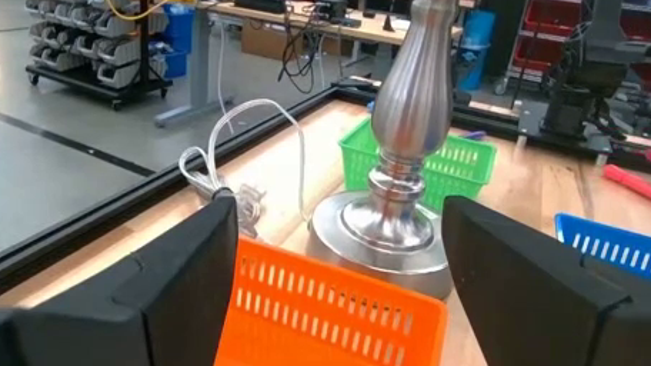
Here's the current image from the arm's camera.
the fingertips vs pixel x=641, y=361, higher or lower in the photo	higher
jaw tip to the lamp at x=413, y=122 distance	23.4 centimeters
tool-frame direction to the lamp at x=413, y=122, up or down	down
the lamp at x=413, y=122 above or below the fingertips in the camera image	above
